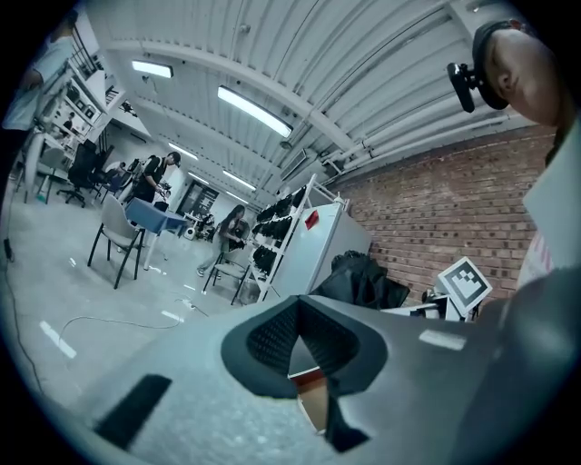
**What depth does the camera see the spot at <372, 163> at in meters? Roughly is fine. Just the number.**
1.7

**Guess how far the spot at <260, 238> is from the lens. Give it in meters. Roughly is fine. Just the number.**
2.5

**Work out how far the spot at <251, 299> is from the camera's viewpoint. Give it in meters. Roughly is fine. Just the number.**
1.7

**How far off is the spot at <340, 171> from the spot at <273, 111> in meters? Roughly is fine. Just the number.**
1.5

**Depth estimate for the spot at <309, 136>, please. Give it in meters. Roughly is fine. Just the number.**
2.1

